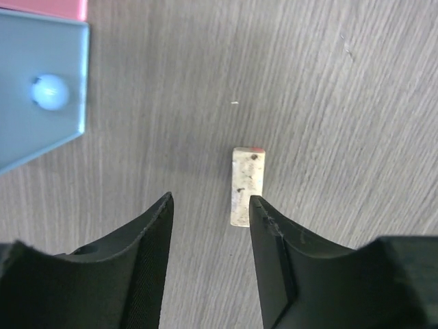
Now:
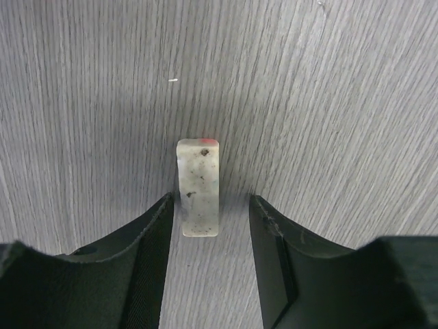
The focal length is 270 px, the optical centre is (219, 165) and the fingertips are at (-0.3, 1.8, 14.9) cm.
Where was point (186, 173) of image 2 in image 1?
[238, 173]
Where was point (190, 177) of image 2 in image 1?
[241, 176]
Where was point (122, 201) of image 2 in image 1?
[184, 194]
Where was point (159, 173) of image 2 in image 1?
[216, 173]
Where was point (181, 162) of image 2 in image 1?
[235, 163]
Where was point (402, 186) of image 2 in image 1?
[420, 198]
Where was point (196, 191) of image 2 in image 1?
[245, 188]
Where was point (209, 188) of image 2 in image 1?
[255, 186]
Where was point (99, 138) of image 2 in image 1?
[175, 142]
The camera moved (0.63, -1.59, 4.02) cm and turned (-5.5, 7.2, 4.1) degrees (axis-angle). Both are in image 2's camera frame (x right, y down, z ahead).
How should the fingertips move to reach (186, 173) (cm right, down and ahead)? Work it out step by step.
Match in image 1: (238, 173)
Lens distortion: small
With the camera's turn undone = (238, 173) rotated by (5.5, -7.2, -4.1) degrees = (204, 147)
Parallax in y = 147 - 173 = -26 px
Pixels from centre = 147 - 165 = -18 px
Depth = (focal length · move down - pixels from centre · move ahead) / parallax = (270 · (-1.59) - (-18) · 4.02) / (-26) = (-429.3 - (-72.36)) / (-26) = -356.94 / (-26) = 13.7 cm
Right of the camera = (x - centre x) · depth / focal length = (186 - 219) · 13.7 / 270 = -1.7 cm
Down from the camera = (y - centre y) · depth / focal length = (173 - 165) · 13.7 / 270 = 0.4 cm
From the fingertips = (right, down, depth) - fingertips = (-1.7, 0.4, 13.7) - (-0.3, 1.8, 14.9) = (-1.4, -1.4, -1.2) cm
Between the fingers? no
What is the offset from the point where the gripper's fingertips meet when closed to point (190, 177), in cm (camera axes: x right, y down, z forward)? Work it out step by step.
Match in image 1: (241, 176)
Lens distortion: small
With the camera's turn undone = (241, 176) rotated by (5.5, -7.2, -4.1) degrees = (207, 150)
Parallax in y = 150 - 177 = -27 px
Pixels from centre = 150 - 165 = -15 px
Depth = (focal length · move down - pixels from centre · move ahead) / parallax = (270 · (-1.59) - (-15) · 4.02) / (-27) = (-429.3 - (-60.3)) / (-27) = -369 / (-27) = 13.7 cm
Right of the camera = (x - centre x) · depth / focal length = (190 - 219) · 13.7 / 270 = -1.5 cm
Down from the camera = (y - centre y) · depth / focal length = (177 - 165) · 13.7 / 270 = 0.6 cm
From the fingertips = (right, down, depth) - fingertips = (-1.5, 0.6, 13.7) - (-0.3, 1.8, 14.9) = (-1.2, -1.2, -1.2) cm
Between the fingers? maybe
